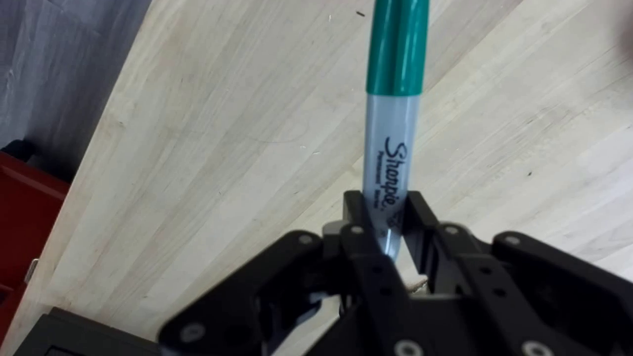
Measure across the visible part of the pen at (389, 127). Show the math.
Physical size ≈ 1.9 cm
Opposite edges: (366, 125), (414, 130)
Apparent size = √((414 - 366)² + (130 - 125)²) = 48 px
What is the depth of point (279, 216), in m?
0.443
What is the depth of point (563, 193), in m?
0.403
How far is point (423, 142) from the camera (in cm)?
36.9
